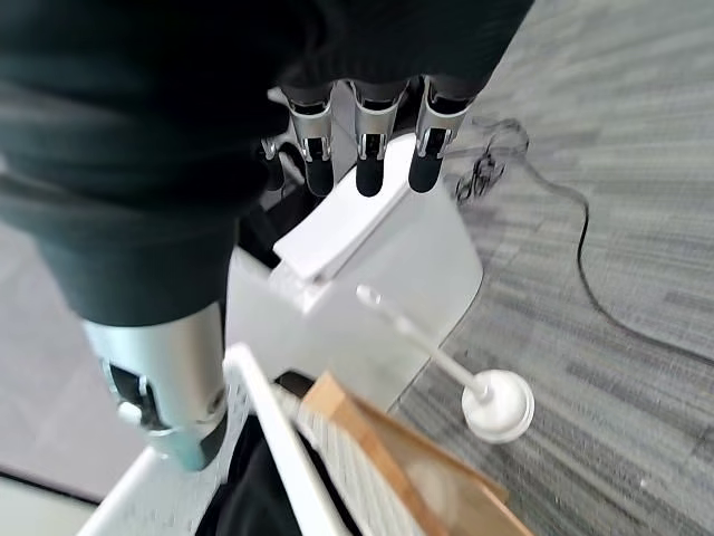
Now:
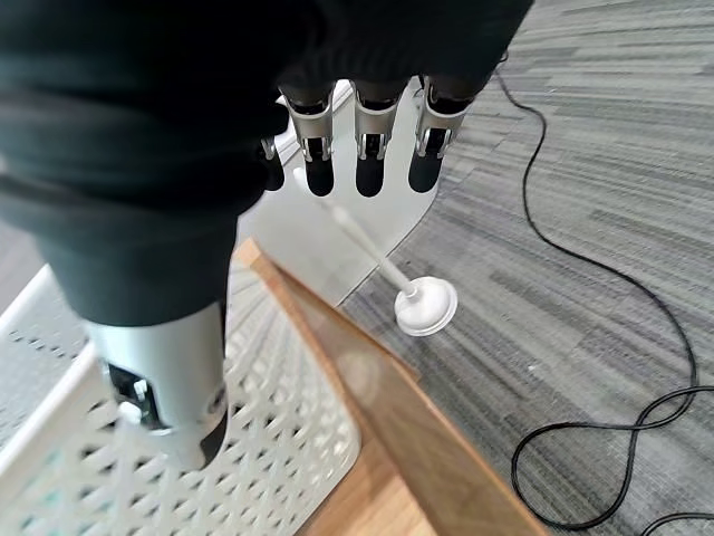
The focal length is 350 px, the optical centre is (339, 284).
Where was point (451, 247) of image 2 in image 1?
[512, 335]
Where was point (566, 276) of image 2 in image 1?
[657, 368]
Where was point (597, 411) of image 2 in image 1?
out of view
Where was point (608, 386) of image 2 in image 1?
out of view
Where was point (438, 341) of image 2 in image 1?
[522, 449]
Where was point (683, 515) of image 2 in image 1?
out of view
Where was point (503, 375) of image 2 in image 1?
[611, 493]
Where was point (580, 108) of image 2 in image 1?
[621, 186]
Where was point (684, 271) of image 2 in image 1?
out of view
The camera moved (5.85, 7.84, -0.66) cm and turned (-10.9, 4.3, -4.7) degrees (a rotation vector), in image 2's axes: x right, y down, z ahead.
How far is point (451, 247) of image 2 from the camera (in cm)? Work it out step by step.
Same point in image 1: (512, 335)
Lens distortion: small
With the camera's turn undone = (512, 335) rotated by (10.9, -4.3, 4.7) degrees = (477, 280)
Shift in y = 280 − 247 = 33 px
Pixels from centre = 280 − 284 = -4 px
Depth = (focal length × move down − pixels from centre × move ahead) ÷ shift = (350 × 7.84 − (-4) × (-0.66)) ÷ 33 = (2744 − 2.64) ÷ 33 = 2741.36 ÷ 33 = 83.1 cm
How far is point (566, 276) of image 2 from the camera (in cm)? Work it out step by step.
Same point in image 1: (657, 368)
Lens distortion: small
With the camera's turn undone = (657, 368) rotated by (10.9, -4.3, 4.7) degrees = (599, 319)
Shift in y = 319 − 276 = 43 px
Pixels from centre = 319 − 284 = 35 px
Depth = (focal length × move down − pixels from centre × move ahead) ÷ shift = (350 × 7.84 − 35 × (-0.66)) ÷ 43 = (2744 − (-23.1)) ÷ 43 = 2767.1 ÷ 43 = 64.4 cm
